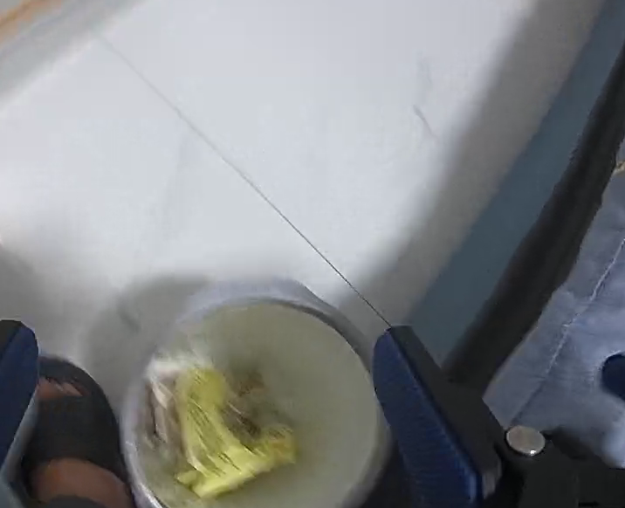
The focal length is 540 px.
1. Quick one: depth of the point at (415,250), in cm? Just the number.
72.6
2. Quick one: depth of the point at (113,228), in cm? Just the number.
59.6
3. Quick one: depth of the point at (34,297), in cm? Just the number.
54.8
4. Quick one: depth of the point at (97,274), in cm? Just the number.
57.9
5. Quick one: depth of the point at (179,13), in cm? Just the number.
68.3
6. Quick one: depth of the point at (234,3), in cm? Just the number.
71.6
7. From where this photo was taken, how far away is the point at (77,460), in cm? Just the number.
41.8
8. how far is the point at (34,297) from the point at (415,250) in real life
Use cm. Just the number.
48.8
